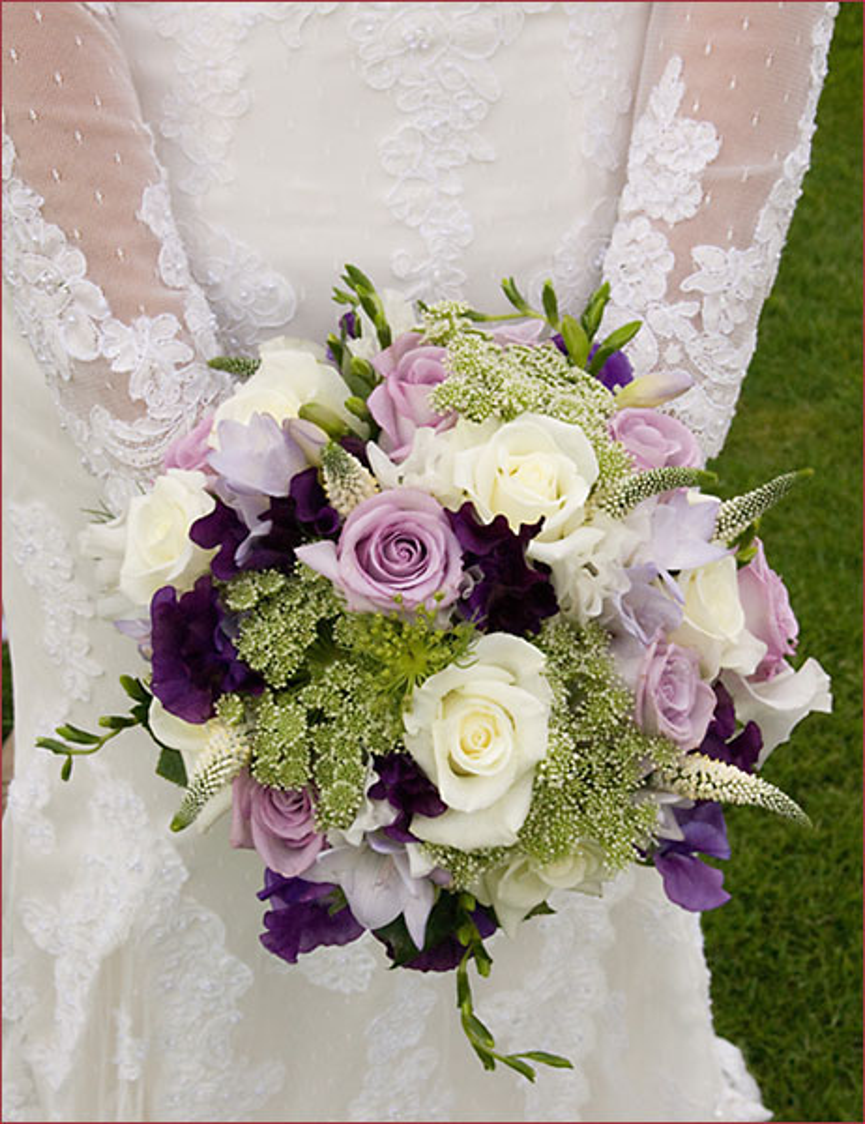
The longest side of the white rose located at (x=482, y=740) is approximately 8.3cm.
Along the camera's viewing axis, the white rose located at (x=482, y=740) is 67.7cm out.
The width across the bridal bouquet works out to 28.8cm.
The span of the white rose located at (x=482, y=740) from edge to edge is 5.4cm.
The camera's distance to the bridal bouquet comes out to 69.1cm.
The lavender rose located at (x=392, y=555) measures 6.0cm across.
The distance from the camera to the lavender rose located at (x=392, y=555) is 67.9cm.
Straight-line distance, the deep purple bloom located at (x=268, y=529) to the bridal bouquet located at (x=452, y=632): 8.6cm.
